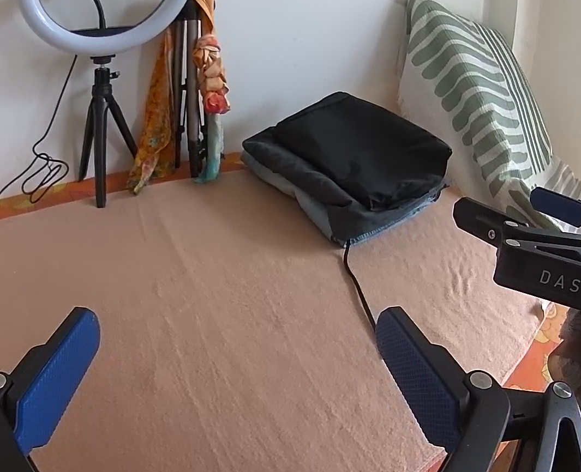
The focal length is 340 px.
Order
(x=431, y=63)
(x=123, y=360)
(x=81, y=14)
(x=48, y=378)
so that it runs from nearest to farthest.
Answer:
(x=48, y=378) < (x=123, y=360) < (x=81, y=14) < (x=431, y=63)

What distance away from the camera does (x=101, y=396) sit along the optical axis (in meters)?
0.231

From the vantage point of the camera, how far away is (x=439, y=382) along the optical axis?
7.1 cm

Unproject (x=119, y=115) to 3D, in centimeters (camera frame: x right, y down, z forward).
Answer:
(-25.9, -18.4, 44.1)

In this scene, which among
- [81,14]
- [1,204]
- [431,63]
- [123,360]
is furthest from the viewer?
[431,63]

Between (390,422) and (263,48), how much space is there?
2.007 feet

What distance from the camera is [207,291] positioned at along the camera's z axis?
0.353 m

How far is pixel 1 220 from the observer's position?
0.367m

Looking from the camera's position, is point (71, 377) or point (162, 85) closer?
point (71, 377)

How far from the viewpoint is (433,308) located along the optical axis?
1.232 feet

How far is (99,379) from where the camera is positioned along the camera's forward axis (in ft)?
0.797

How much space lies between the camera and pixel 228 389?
0.874 feet

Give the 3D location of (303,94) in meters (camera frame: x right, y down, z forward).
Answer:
(0.033, -0.297, 0.668)

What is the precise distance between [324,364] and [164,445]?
0.161 metres

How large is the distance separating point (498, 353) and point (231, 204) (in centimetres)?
42.3

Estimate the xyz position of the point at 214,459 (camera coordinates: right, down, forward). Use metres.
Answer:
(-0.051, 0.175, 0.213)

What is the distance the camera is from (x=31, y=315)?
0.271m

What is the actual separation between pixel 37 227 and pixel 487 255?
0.682m

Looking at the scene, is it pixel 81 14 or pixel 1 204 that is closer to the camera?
pixel 81 14

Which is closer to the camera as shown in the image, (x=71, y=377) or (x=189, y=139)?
(x=71, y=377)

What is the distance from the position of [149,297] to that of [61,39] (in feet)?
1.137

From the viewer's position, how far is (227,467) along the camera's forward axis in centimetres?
21.0

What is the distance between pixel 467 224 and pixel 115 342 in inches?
12.10
